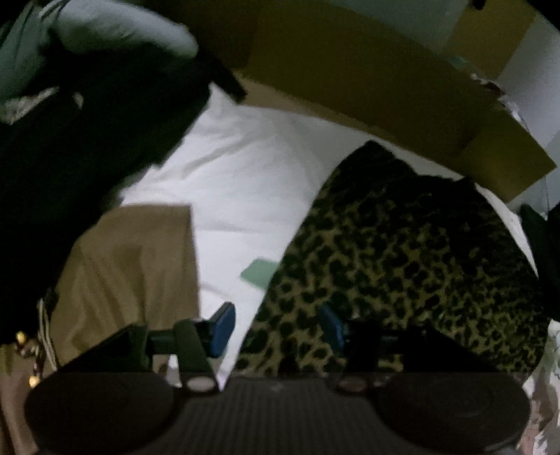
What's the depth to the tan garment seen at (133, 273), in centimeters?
20.1 cm

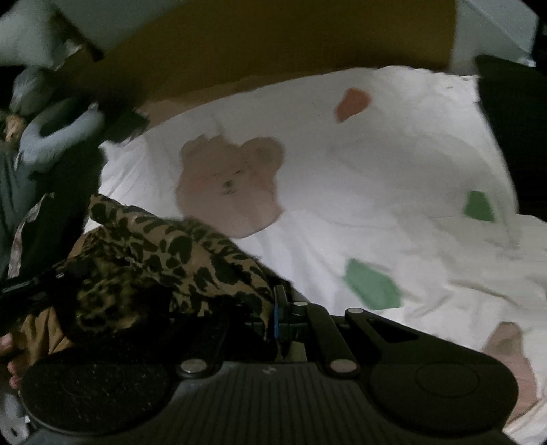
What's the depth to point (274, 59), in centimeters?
41.6 cm

